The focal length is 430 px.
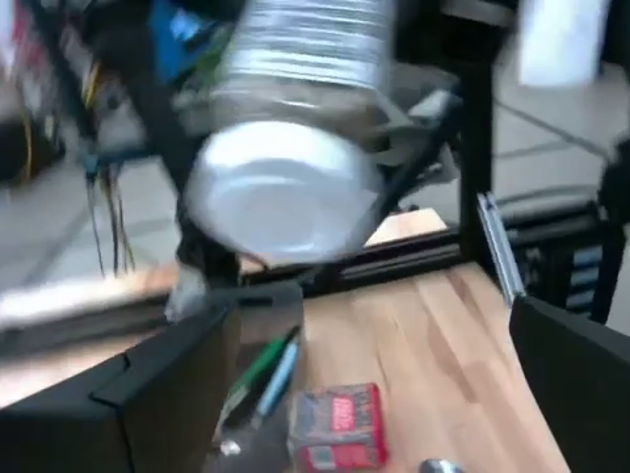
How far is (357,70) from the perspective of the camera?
0.12 metres

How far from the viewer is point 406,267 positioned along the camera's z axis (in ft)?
1.99

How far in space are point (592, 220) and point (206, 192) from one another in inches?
26.48

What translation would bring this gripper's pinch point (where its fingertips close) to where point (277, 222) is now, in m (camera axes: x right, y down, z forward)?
(-0.026, -0.024, 0.005)

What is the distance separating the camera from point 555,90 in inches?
155.52

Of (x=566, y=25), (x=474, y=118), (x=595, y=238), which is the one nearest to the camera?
(x=474, y=118)

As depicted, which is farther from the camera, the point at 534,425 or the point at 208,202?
the point at 534,425

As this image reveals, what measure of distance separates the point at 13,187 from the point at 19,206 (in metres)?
0.50

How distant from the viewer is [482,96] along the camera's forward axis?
0.48 meters

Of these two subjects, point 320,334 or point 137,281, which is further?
point 137,281

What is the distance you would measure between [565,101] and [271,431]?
4.19 m

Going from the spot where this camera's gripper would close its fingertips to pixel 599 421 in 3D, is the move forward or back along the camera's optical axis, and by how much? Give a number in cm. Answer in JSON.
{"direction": "back", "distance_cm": 3.6}

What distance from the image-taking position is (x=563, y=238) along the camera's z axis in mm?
599

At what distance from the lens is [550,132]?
3208 millimetres

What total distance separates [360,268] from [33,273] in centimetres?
266.7

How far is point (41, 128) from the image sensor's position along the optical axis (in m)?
4.14

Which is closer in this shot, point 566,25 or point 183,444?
point 183,444

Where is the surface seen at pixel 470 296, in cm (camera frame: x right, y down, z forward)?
(20.6, 7.9, 55.1)

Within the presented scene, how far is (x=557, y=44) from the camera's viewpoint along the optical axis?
11.857 feet

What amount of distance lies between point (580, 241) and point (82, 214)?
341.6 centimetres

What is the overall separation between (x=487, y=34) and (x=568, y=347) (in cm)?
19.5

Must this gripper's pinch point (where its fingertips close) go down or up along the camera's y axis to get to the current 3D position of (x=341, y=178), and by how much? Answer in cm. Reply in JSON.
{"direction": "up", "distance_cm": 3.4}

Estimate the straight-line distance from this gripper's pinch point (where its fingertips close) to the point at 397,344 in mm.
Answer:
416

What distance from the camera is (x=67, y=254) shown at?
276.3 centimetres

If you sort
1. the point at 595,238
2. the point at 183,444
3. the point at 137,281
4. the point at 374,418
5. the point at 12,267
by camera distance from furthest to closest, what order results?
the point at 12,267
the point at 137,281
the point at 595,238
the point at 374,418
the point at 183,444

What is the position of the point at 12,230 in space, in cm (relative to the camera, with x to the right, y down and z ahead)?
(-223.7, -4.3, 324.8)

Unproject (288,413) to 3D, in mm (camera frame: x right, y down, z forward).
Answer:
(-27, 182, 438)
